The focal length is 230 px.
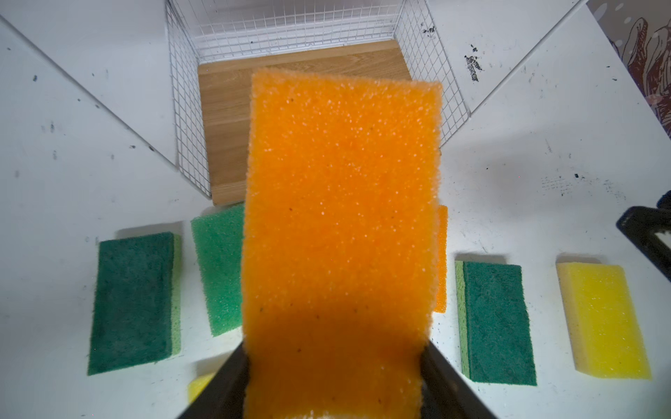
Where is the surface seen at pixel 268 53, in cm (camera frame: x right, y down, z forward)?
(-9.6, -20.6, 34.6)

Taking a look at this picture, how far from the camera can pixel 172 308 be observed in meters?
0.24

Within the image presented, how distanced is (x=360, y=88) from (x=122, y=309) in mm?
288

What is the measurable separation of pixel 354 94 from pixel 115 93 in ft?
1.27

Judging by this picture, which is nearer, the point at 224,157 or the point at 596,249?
the point at 224,157

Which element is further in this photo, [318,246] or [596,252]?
[596,252]

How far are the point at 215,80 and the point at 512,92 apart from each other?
44.3 centimetres

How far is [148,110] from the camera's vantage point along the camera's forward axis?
306 mm

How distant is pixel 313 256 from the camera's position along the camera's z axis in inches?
3.17

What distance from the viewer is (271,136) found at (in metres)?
0.08

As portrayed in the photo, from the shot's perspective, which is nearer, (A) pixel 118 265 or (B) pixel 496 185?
(A) pixel 118 265

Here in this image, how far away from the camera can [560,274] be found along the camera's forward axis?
297mm

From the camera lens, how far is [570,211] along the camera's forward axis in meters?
0.33

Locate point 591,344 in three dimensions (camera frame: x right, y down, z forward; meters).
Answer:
(0.289, 0.147, 0.264)

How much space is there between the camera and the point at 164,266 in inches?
9.40

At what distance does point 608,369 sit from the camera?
256mm

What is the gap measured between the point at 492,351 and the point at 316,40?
44.2 centimetres
